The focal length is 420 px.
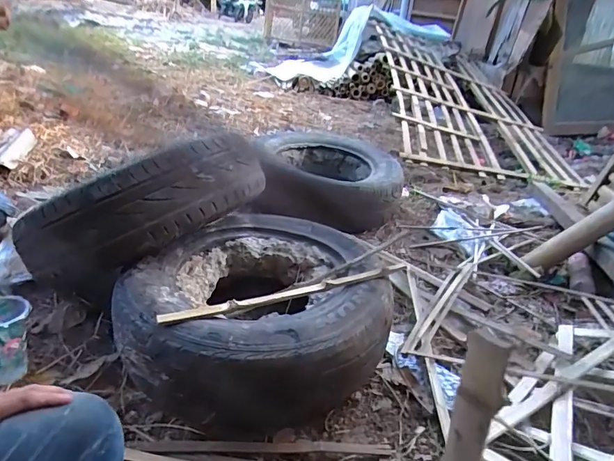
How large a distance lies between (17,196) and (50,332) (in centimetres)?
76.8

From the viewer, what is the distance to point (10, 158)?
5.441 ft

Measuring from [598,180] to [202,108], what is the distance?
226.5 cm

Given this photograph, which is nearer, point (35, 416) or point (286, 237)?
point (35, 416)

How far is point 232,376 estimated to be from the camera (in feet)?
2.221

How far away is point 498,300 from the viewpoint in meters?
1.273

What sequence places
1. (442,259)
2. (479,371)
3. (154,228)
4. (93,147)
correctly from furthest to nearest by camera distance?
(93,147), (442,259), (154,228), (479,371)

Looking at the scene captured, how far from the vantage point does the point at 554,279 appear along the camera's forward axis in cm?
142.5

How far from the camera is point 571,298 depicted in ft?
4.325

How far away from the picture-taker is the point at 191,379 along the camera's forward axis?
67.7 cm

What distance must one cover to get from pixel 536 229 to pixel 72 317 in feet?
5.341

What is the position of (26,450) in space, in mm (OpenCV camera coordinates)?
(-287, 225, 428)

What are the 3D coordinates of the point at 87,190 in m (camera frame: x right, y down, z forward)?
(-0.441, -0.080, 0.839)

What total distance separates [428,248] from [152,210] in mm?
971

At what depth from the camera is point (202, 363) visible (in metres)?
0.664

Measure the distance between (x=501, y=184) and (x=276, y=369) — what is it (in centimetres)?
205.1

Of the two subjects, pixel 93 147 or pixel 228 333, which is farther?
pixel 93 147

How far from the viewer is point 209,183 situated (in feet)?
3.046

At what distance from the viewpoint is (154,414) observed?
0.791 metres

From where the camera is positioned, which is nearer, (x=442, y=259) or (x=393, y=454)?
(x=393, y=454)

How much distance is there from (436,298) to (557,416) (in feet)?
1.356

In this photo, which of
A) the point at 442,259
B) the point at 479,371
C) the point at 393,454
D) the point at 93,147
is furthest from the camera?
the point at 93,147

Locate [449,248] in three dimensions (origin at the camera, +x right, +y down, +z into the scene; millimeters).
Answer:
(510, 66, 1496)
